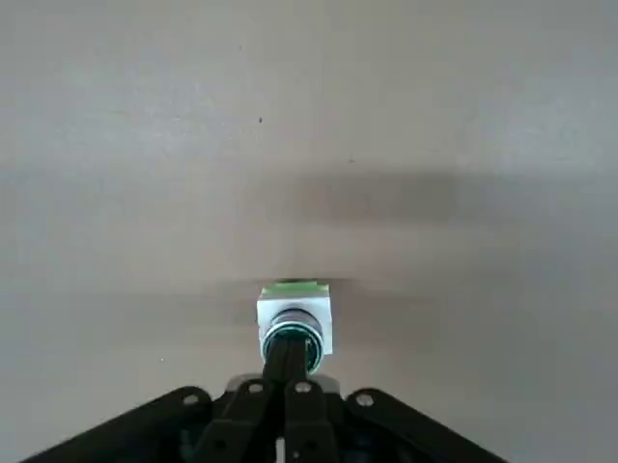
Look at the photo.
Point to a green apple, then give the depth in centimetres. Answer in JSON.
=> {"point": null, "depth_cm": null}
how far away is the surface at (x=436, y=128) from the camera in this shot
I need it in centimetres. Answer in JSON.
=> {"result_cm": 21.3}
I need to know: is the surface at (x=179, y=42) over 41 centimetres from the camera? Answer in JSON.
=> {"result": false}
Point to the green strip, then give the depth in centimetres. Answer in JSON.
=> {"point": [297, 287], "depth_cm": 21.4}
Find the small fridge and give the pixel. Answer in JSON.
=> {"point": null}
